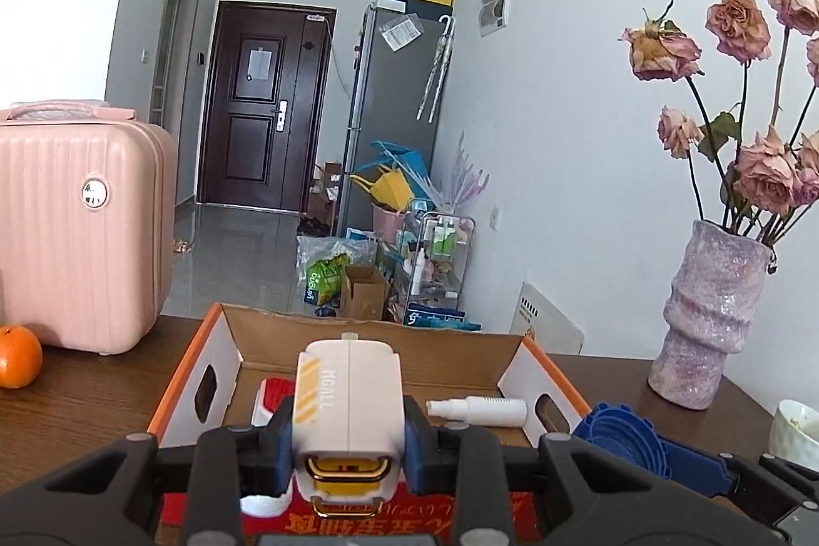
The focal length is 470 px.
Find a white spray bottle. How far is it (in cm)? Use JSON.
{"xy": [478, 408], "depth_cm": 41.9}
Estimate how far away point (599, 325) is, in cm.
106.4
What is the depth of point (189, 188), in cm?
436.4
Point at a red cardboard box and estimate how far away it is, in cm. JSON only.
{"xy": [228, 344], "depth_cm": 44.0}
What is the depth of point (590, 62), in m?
1.133
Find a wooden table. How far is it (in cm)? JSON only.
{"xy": [71, 419], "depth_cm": 34.2}
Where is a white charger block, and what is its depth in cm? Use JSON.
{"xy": [348, 407], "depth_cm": 12.7}
